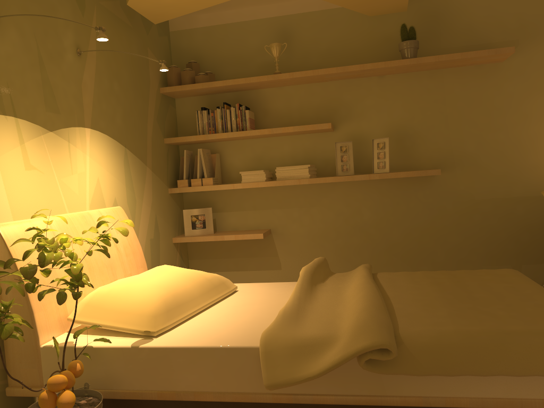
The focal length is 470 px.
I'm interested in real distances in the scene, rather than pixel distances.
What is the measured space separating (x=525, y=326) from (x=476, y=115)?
7.66ft

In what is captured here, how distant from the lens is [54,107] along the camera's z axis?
96.2 inches

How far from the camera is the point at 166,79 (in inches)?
152

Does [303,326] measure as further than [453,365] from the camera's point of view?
Yes

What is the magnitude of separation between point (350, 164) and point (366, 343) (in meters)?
2.24

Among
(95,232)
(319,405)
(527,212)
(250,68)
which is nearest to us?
(95,232)

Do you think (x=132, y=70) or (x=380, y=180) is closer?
(x=132, y=70)

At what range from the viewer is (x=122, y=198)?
10.1ft

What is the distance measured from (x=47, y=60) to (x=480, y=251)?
3210 millimetres

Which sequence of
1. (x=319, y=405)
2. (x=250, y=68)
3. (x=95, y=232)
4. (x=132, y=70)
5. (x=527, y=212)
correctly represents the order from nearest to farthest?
(x=95, y=232)
(x=319, y=405)
(x=132, y=70)
(x=527, y=212)
(x=250, y=68)

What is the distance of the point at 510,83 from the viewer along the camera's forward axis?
11.5 feet

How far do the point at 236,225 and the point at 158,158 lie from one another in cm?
86

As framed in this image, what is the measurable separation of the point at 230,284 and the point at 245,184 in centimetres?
122

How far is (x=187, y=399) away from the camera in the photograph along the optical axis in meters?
1.81

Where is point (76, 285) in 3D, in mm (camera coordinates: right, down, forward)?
(-743, 308, 1792)

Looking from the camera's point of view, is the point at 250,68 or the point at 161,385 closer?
the point at 161,385

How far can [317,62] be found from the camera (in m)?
3.78

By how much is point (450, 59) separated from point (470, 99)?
0.44 metres

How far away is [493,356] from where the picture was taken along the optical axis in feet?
5.05

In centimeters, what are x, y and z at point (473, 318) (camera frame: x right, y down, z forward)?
(75, 43, 176)

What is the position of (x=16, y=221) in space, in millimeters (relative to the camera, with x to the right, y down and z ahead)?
(-1122, 76, 2066)

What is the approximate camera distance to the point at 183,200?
4.07 meters

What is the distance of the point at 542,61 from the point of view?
136 inches
